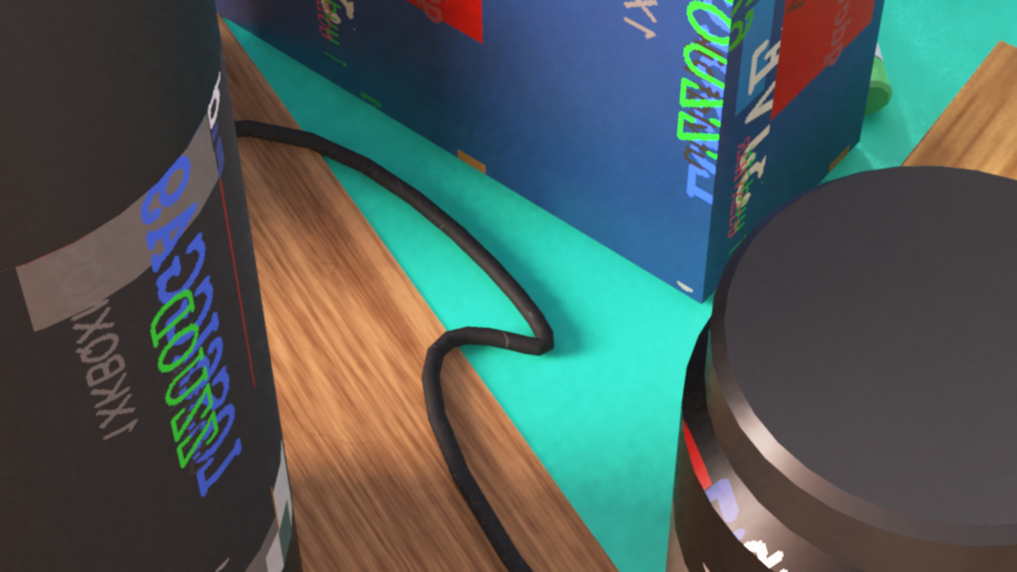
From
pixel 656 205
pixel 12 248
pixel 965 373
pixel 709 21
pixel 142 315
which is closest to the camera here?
pixel 12 248

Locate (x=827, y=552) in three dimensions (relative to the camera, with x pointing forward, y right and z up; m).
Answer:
(0.294, 0.044, -0.037)

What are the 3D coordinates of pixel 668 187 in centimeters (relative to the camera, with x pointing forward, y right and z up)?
(42.4, 3.2, 2.0)

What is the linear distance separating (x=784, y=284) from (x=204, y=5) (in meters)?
0.096

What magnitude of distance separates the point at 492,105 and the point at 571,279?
41mm

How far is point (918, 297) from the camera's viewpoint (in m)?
0.306

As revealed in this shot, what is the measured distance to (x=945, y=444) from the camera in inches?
11.41

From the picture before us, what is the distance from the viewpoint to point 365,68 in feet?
1.548

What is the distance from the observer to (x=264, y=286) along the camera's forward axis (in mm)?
448

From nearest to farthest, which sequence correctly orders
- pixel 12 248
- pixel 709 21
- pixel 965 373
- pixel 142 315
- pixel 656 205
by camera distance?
pixel 12 248, pixel 142 315, pixel 965 373, pixel 709 21, pixel 656 205

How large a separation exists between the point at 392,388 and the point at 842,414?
6.07 inches

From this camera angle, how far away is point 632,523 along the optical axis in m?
0.410

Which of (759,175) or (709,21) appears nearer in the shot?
(709,21)

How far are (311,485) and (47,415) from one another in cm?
14.1

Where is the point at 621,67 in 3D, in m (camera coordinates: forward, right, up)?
(0.410, 0.022, 0.042)

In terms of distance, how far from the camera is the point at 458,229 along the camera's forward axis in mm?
452

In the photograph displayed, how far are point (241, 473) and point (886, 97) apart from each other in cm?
20.9

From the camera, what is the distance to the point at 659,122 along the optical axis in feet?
1.354

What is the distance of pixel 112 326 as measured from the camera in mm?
273

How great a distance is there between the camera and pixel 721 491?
30.7 centimetres

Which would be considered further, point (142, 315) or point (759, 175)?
point (759, 175)

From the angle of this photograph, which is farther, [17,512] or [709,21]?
[709,21]

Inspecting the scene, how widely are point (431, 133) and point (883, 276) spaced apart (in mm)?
180
